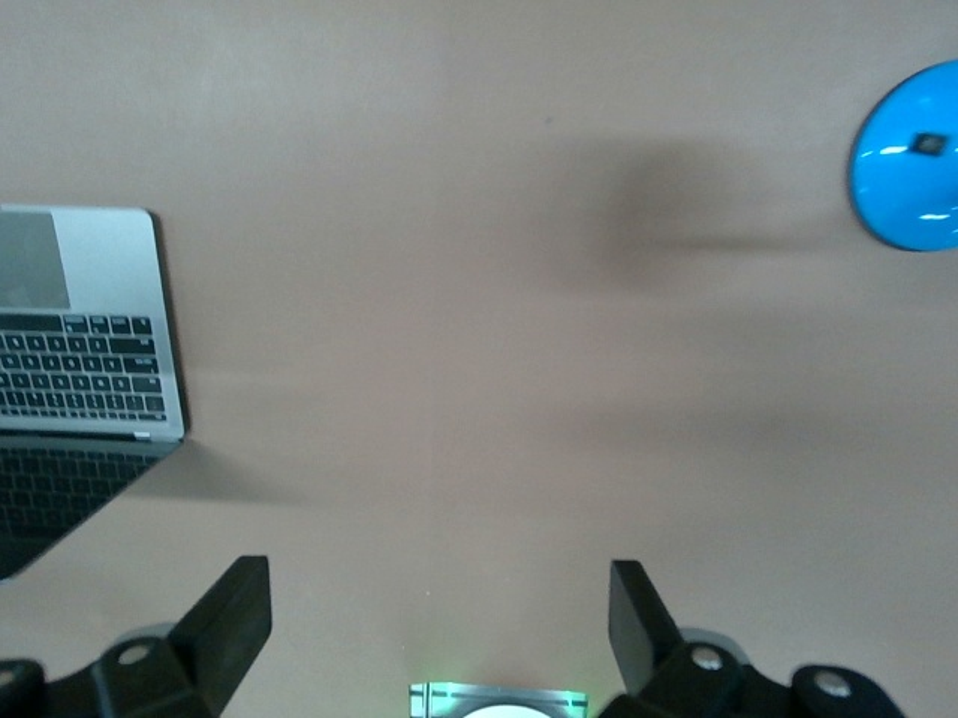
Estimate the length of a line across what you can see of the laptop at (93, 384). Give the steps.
Real size: about 25.0 cm
Opposite edges: (93, 208), (93, 512)
Size in the image = 512 - 208 = 304 px
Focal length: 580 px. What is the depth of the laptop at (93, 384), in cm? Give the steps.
Distance = focal length * real size / size in the image = 580 * 25.0 / 304 = 47.7 cm
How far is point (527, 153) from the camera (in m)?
0.46
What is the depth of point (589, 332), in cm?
50.8
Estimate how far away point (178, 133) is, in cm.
46.7
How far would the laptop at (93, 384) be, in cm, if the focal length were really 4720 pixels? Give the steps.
Distance = focal length * real size / size in the image = 4720 * 25.0 / 304 = 388.2 cm
